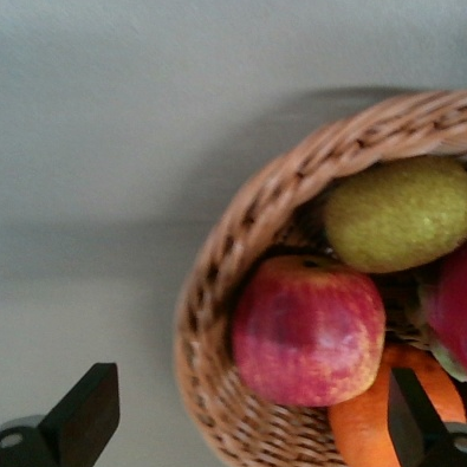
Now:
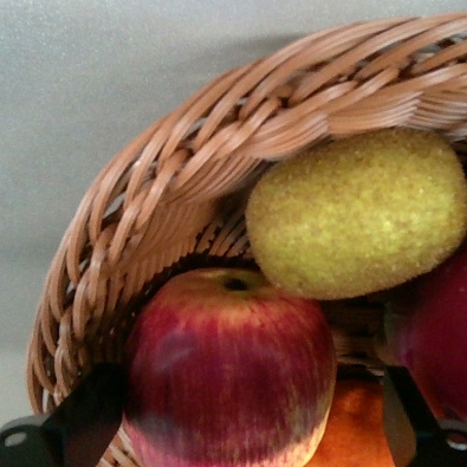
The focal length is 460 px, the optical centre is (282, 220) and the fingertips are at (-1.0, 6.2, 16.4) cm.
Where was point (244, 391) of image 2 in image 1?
[332, 328]
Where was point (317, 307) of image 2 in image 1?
[372, 280]
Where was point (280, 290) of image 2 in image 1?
[349, 266]
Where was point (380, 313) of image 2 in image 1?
[410, 289]
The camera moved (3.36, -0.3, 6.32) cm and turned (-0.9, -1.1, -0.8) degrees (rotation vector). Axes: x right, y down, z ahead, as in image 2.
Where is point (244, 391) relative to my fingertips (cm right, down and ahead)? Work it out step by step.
In image 1: (332, 328)
Lens distortion: small
Without the rotation = (332, 328) rotated by (0.9, 1.1, 0.8) degrees = (339, 321)
Parallax in x = 339 − 244 = 95 px
Pixels from centre = 339 − 282 = 57 px
Depth = (focal length × move right − pixels from centre × move ahead) / parallax = (460 × 3.36 − 57 × 6.32) / 95 = (1545.6 − 360.24) / 95 = 1185.36 / 95 = 12.5 cm
Right of the camera = (x − centre x) × depth / focal length = (244 − 282) × 12.5 / 460 = -1.0 cm
Down from the camera = (y − centre y) × depth / focal length = (391 − 220) × 12.5 / 460 = 4.6 cm
From the fingertips = (right, down, depth) − fingertips = (-1.0, 4.6, 12.5) − (-1.0, 6.2, 16.4) = (0.0, -1.6, -3.9) cm
Between the fingers? no
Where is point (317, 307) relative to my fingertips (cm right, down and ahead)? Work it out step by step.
In image 1: (372, 280)
Lens distortion: small
Without the rotation = (372, 280) rotated by (0.9, 1.1, 0.8) degrees = (380, 274)
Parallax in x = 380 − 317 = 63 px
Pixels from centre = 380 − 282 = 98 px
Depth = (focal length × move right − pixels from centre × move ahead) / parallax = (460 × 3.36 − 98 × 6.32) / 63 = (1545.6 − 619.36) / 63 = 926.24 / 63 = 14.7 cm
Right of the camera = (x − centre x) × depth / focal length = (317 − 282) × 14.7 / 460 = 1.1 cm
Down from the camera = (y − centre y) × depth / focal length = (307 − 220) × 14.7 / 460 = 2.8 cm
From the fingertips = (right, down, depth) − fingertips = (1.1, 2.8, 14.7) − (-1.0, 6.2, 16.4) = (2.1, -3.4, -1.7) cm
Between the fingers? no
